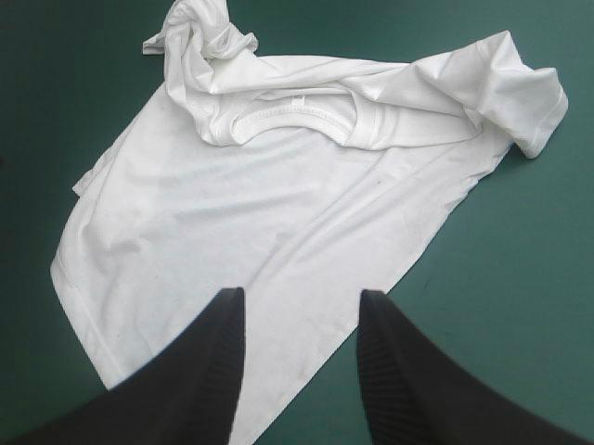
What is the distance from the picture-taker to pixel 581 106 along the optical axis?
457mm

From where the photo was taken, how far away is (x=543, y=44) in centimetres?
49.3

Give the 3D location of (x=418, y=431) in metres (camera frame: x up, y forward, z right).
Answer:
(-0.034, 0.068, 0.018)

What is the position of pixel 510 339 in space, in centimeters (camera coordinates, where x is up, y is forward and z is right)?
(-11.7, 38.8, 17.9)

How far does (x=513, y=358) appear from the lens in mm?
383

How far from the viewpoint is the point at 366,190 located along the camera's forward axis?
0.47m

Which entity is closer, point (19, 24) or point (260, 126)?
point (260, 126)

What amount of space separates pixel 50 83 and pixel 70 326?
338 millimetres

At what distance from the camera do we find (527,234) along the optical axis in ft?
1.38

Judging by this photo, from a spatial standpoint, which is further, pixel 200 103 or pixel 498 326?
pixel 200 103

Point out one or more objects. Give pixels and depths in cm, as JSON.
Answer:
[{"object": "shirt", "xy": [232, 212], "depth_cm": 48.6}]

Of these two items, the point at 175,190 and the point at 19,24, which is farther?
the point at 19,24

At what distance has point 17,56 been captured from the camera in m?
0.66

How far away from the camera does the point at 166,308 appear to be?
18.02 inches

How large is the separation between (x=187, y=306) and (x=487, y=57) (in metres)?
0.37

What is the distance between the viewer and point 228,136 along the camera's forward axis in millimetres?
519

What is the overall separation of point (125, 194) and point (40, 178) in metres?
0.12

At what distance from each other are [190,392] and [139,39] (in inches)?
25.02
